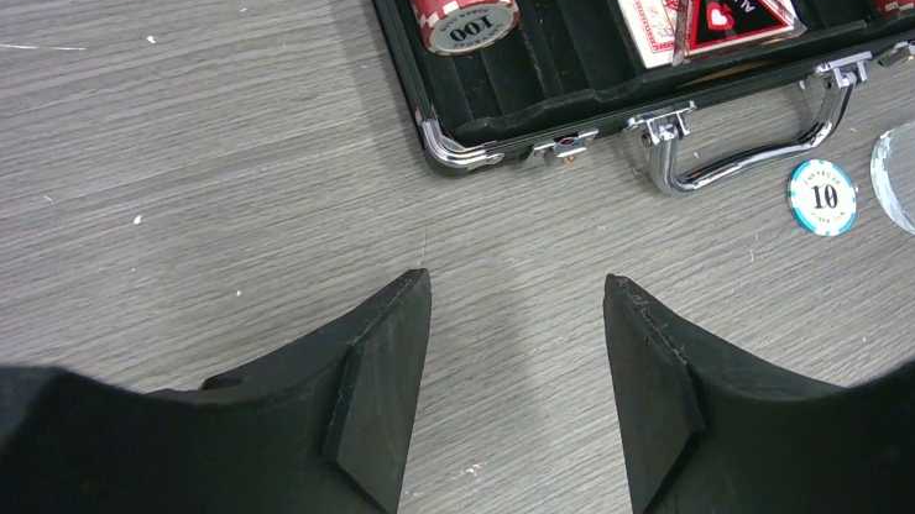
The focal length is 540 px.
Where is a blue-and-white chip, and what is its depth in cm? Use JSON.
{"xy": [820, 192], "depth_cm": 27.1}
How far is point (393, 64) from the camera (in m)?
0.228
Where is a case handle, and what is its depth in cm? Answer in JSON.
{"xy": [842, 74], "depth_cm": 25.1}
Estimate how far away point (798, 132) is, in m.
0.278
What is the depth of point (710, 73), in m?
0.224
